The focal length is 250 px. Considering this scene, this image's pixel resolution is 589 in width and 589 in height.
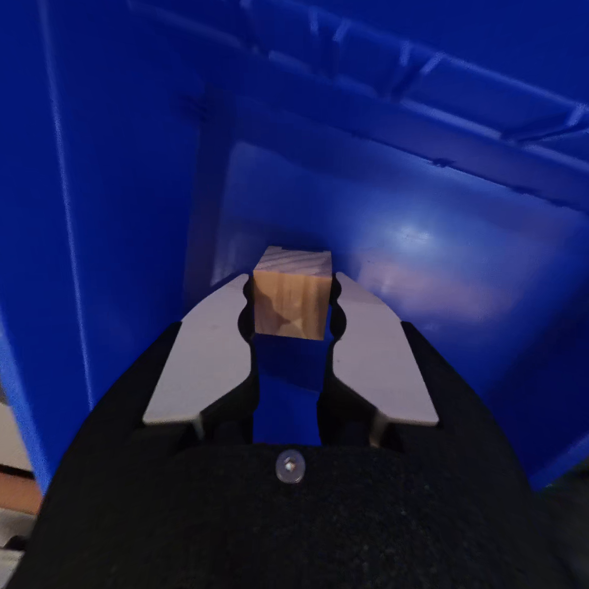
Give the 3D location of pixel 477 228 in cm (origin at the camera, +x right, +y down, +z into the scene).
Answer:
(10.9, -4.0, 14.7)

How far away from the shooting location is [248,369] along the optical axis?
0.073 m

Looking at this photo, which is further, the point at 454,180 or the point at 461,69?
the point at 454,180

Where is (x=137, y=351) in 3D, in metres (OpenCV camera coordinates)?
(-0.096, 0.035, 0.152)

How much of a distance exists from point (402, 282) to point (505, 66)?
122 millimetres

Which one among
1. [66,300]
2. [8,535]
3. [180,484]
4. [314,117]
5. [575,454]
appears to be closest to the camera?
[180,484]

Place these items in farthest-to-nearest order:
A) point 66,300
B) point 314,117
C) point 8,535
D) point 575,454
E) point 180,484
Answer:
point 8,535
point 575,454
point 314,117
point 66,300
point 180,484

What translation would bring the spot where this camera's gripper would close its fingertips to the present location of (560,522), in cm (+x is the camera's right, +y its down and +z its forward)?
(26.3, 23.4, 10.0)

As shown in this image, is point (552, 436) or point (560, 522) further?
point (560, 522)

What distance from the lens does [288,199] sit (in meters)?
0.149

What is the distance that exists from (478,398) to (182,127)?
0.164 metres

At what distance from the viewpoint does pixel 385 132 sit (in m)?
0.116

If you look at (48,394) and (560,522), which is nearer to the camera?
(48,394)

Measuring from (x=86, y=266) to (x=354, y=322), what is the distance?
108mm

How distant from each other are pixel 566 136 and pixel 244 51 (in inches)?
4.08

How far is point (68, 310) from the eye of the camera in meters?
0.098

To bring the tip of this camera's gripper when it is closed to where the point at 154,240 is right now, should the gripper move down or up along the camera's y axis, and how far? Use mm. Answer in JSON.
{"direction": "up", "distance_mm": 19}

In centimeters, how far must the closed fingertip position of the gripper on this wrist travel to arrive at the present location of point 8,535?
55.1

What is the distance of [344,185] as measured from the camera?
0.471ft

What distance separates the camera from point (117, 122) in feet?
0.297

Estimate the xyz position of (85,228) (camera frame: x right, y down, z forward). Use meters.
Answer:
(-0.078, -0.025, 0.093)

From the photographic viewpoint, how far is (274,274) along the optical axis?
12.1 centimetres

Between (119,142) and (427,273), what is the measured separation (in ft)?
0.571

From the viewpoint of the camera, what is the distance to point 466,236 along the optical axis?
150 mm

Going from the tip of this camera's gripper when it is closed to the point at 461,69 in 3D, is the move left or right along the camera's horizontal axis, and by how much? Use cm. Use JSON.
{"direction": "right", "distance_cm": 4.2}

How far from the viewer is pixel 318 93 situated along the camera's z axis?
98 millimetres

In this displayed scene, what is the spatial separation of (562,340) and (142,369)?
0.824ft
